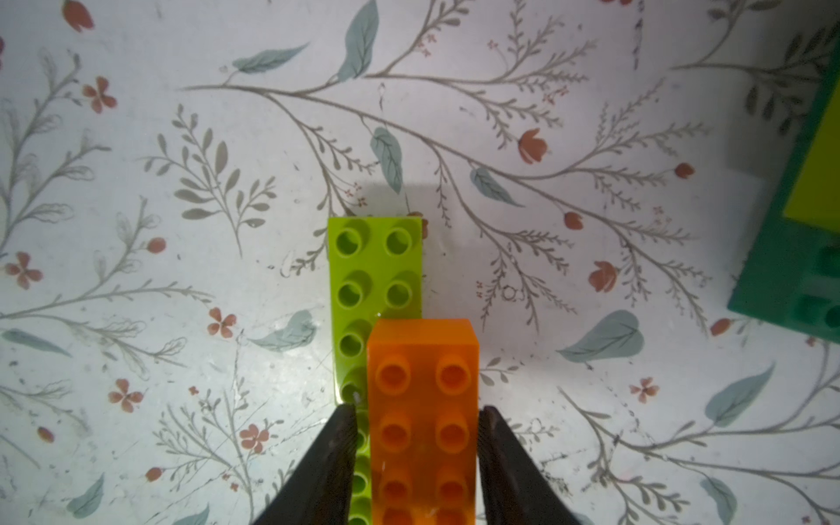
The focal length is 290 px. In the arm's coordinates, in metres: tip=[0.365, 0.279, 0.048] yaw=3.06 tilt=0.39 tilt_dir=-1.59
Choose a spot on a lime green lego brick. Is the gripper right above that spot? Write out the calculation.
Lime green lego brick: pixel (374, 245)
Spot straight below the gripper: (418, 424)
Gap right in the picture ≈ -0.015 m
Gap up in the picture ≈ 0.054 m
Picture right, in the arm's axes = (cos(yaw), sin(yaw)) = (cos(3.06), sin(3.06)) = (-0.997, 0.082)
Picture up, in the arm's axes = (-sin(yaw), cos(yaw)) = (-0.082, -0.997)
Move = gap right × picture right + gap up × picture up = -0.015 × (-0.997, 0.082) + 0.054 × (-0.082, -0.997) = (0.011, -0.055) m
Goal = tip + move = (0.365, 0.279) + (0.011, -0.055) = (0.376, 0.224) m
Length of the move = √(0.011² + (-0.055)²) = 0.056 m
Lined up (within 0.02 m)? 0.056 ≥ 0.02, so no
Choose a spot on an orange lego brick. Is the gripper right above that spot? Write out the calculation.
Orange lego brick: pixel (421, 352)
Spot straight below the gripper: (418, 424)
Gap right in the picture ≈ 0.001 m
Gap up in the picture ≈ 0.027 m
Picture right, in the arm's axes = (cos(yaw), sin(yaw)) = (cos(3.06), sin(3.06)) = (-0.997, 0.082)
Picture up, in the arm's axes = (-sin(yaw), cos(yaw)) = (-0.082, -0.997)
Move = gap right × picture right + gap up × picture up = 0.001 × (-0.997, 0.082) + 0.027 × (-0.082, -0.997) = (-0.003, -0.027) m
Goal = tip + move = (0.365, 0.279) + (-0.003, -0.027) = (0.362, 0.252) m
Length of the move = √((-0.003)² + (-0.027)²) = 0.027 m
Lined up (within 0.02 m)? 0.027 ≥ 0.02, so no
